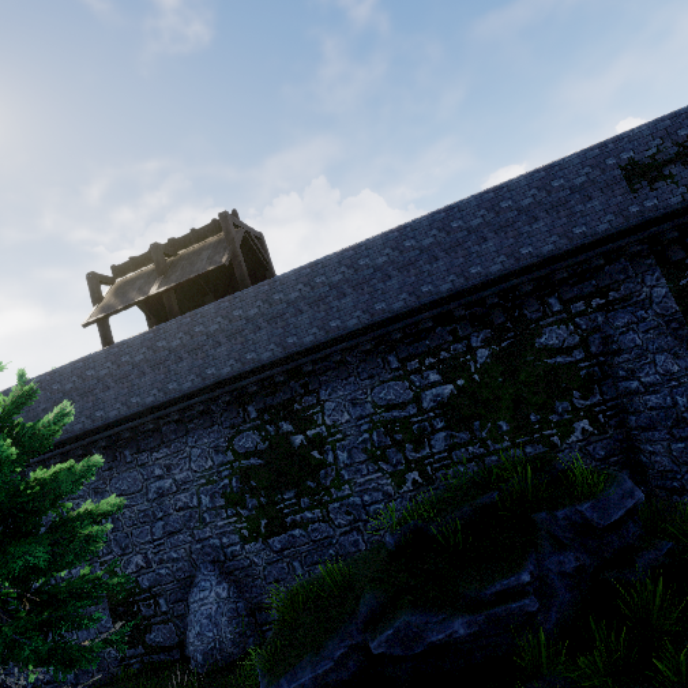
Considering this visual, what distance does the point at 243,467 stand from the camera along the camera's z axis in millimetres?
14773

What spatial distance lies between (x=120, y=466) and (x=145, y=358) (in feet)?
13.1

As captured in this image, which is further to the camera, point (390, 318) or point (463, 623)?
point (390, 318)

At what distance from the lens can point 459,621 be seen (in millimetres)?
7233

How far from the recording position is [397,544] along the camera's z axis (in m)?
9.24

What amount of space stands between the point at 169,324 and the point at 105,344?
11.6 feet

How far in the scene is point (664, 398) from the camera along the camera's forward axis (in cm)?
1062

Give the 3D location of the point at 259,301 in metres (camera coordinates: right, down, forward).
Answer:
(-2.74, -1.41, 14.25)

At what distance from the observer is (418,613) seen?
754cm

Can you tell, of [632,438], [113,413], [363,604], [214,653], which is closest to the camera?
[363,604]

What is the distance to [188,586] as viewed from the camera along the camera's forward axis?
597 inches

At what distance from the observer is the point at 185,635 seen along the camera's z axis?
15.1 m

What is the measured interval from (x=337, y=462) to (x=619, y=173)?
11.7 metres

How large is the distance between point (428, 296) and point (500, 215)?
3125 mm

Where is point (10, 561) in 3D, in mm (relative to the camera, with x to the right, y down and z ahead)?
(-5048, 3270, 7066)

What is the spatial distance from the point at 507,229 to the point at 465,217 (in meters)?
1.26

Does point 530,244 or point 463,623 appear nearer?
point 463,623

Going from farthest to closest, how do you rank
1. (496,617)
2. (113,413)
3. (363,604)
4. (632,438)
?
(113,413) > (632,438) > (363,604) > (496,617)

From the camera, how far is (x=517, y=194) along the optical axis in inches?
480

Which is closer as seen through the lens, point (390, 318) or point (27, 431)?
point (27, 431)

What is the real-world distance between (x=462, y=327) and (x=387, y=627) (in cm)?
792

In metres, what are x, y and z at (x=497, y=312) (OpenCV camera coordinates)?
(4.53, -0.95, 12.62)

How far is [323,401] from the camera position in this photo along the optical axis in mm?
14099
